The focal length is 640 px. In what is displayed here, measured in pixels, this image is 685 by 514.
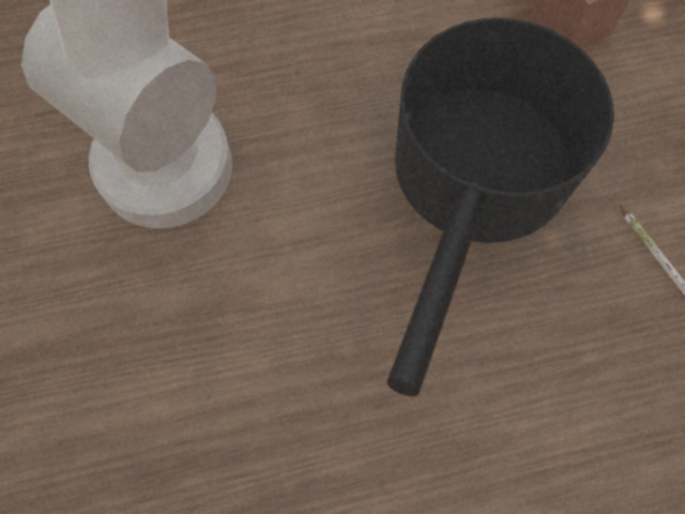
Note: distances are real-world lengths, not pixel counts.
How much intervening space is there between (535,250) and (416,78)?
0.183m

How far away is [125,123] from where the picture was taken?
0.427m

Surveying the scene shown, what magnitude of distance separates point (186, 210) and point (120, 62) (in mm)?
160

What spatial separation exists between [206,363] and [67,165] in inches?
9.29

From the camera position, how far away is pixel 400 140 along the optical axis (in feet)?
1.766

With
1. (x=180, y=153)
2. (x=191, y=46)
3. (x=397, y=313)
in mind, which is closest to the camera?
(x=180, y=153)

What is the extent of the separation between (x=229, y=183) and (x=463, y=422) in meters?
0.295

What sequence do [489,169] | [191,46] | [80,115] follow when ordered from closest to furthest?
[80,115], [489,169], [191,46]

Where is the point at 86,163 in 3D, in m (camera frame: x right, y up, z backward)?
(-0.240, 0.088, -0.601)

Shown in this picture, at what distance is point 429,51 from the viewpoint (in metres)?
0.545

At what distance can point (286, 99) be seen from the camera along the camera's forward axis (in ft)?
2.060

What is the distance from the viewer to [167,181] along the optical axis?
550 mm

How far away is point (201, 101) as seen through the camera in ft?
1.585

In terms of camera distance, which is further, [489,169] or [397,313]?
[489,169]

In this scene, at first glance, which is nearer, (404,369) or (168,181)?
(404,369)

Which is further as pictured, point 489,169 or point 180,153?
point 489,169

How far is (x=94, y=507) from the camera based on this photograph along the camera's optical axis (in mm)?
488

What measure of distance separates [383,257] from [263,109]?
7.53 inches

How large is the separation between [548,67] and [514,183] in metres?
0.105

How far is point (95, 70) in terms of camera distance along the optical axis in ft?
1.391

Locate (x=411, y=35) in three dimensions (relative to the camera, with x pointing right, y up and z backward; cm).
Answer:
(7.1, 22.6, -65.7)

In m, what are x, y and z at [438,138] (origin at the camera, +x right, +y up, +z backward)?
(0.090, 0.112, -0.606)

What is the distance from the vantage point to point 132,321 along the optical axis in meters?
0.543
